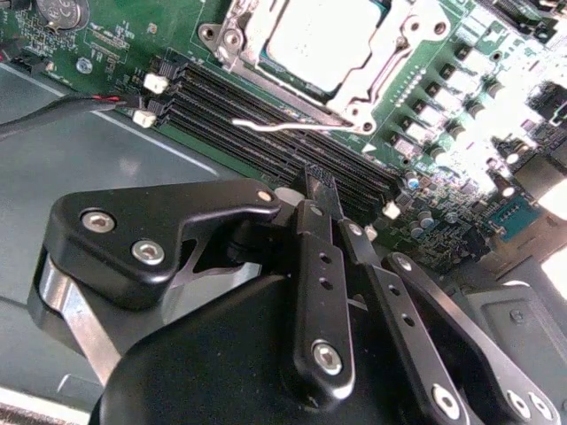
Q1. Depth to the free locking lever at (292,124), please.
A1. 16.1 centimetres

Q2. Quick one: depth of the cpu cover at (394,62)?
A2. 16.6 centimetres

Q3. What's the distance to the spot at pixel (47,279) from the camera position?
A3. 7.5 centimetres

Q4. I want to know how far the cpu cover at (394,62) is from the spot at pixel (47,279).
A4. 16.3 centimetres

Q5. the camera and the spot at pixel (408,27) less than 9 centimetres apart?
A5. no

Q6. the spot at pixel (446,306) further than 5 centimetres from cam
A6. yes

